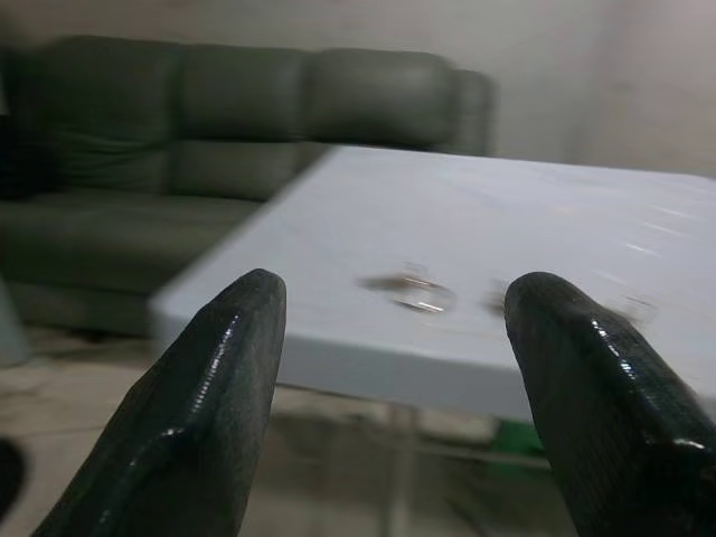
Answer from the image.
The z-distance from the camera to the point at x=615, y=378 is 0.063 m.
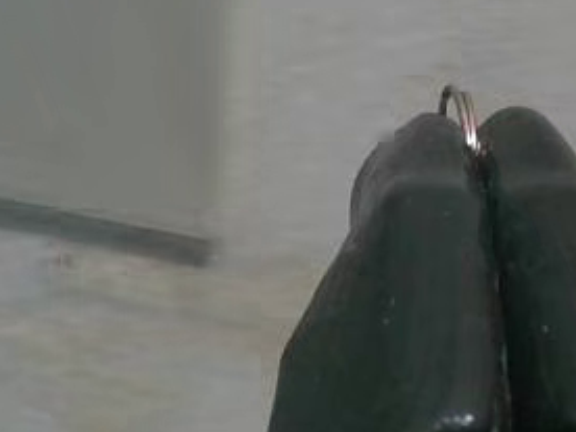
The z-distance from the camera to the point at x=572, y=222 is 0.068 m.
